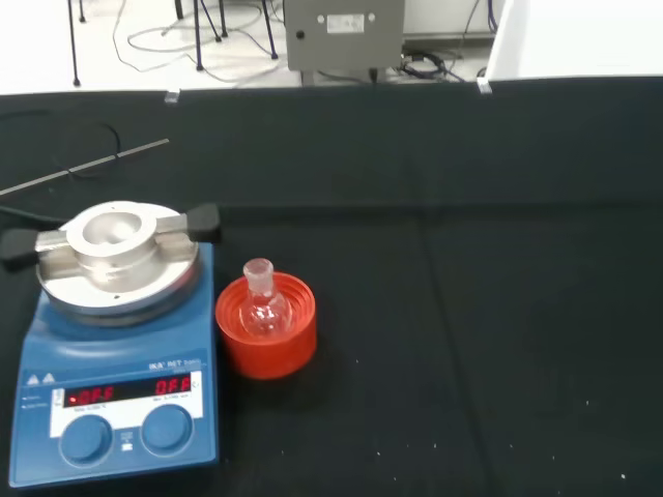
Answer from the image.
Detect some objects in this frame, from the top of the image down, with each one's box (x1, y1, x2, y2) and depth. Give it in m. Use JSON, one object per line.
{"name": "grey metal box", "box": [285, 0, 405, 71], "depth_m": 2.277}
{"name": "blue hotplate stirrer", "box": [2, 202, 220, 488], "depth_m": 0.532}
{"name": "clear glass flask", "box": [239, 258, 292, 338], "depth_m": 0.586}
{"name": "red plastic cup", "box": [215, 272, 317, 380], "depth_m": 0.572}

